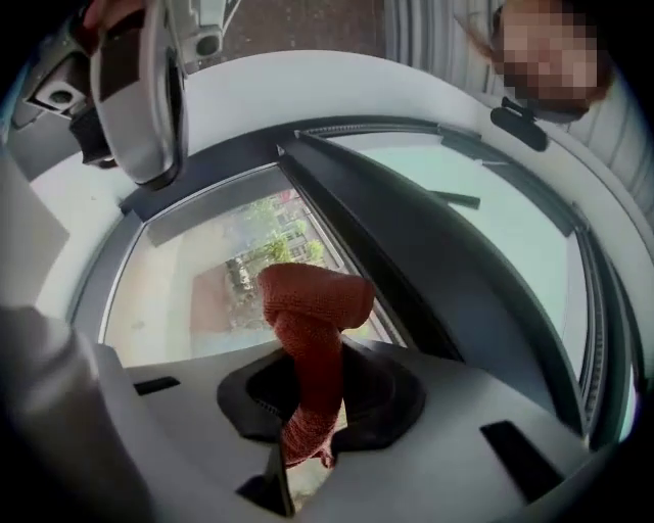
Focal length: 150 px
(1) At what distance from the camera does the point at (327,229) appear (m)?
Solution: 0.251 metres
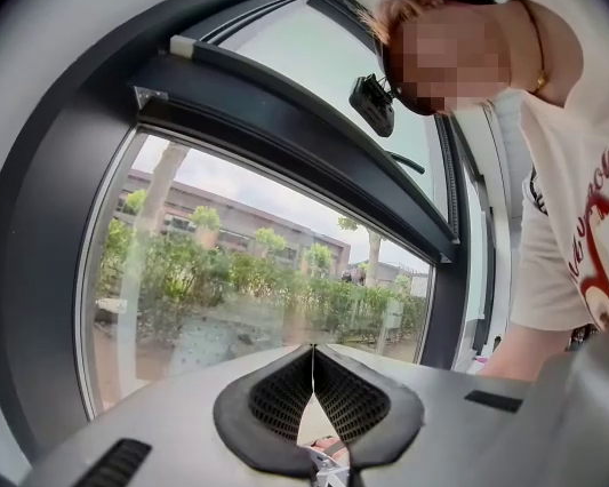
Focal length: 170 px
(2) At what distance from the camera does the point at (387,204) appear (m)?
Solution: 0.292 metres
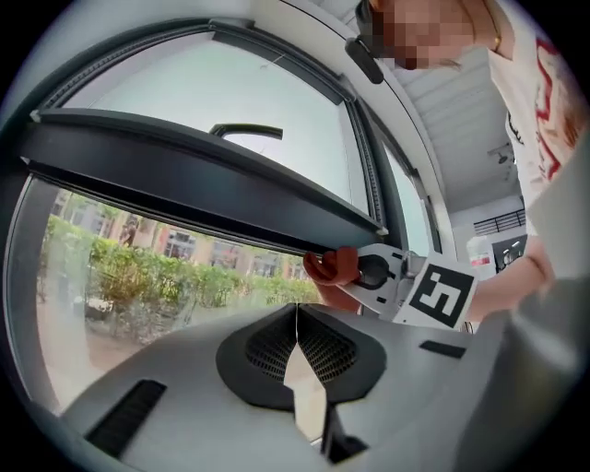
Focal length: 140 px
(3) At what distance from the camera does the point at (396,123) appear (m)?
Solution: 1.165 metres
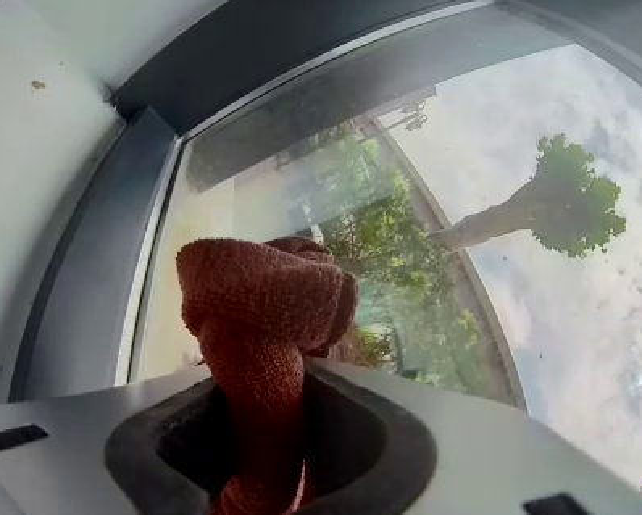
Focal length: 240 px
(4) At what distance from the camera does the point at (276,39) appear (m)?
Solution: 0.245 metres
